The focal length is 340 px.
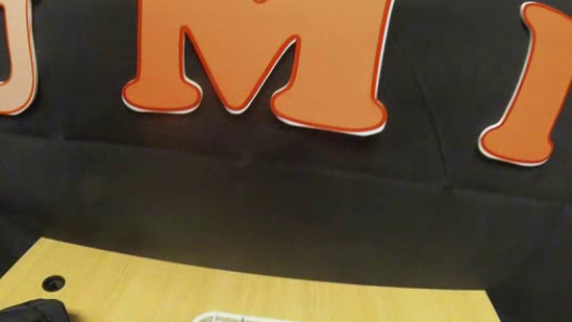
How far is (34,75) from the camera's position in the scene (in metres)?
0.414

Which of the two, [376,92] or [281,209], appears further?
[281,209]

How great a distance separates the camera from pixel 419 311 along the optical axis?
0.587 m

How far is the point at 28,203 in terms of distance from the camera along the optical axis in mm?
570

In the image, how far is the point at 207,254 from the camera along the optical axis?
2.053 feet

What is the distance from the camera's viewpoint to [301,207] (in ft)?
1.773

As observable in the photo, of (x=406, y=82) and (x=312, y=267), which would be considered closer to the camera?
(x=406, y=82)

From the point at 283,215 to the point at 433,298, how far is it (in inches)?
16.22

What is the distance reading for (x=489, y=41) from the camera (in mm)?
364

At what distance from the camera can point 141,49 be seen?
39.9 cm

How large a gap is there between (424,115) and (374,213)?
0.204m

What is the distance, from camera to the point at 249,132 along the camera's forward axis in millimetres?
467

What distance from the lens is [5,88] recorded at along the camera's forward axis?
1.386 feet

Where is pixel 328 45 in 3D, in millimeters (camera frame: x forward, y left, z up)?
(388, -55, 162)

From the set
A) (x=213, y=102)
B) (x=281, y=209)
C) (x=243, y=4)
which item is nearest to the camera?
(x=243, y=4)

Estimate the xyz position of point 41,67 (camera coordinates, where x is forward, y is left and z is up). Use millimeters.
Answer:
(408, 372, 191)

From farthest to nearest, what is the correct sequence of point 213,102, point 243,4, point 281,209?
point 281,209 → point 213,102 → point 243,4

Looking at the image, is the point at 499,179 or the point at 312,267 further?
the point at 312,267

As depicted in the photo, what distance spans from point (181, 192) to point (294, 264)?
0.271m

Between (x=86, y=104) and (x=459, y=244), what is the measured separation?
70.7 centimetres

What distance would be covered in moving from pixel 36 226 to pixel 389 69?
2.610 feet

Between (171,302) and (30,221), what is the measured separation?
417mm

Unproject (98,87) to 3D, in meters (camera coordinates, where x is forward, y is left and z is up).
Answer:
(0.431, 0.269, 0.136)
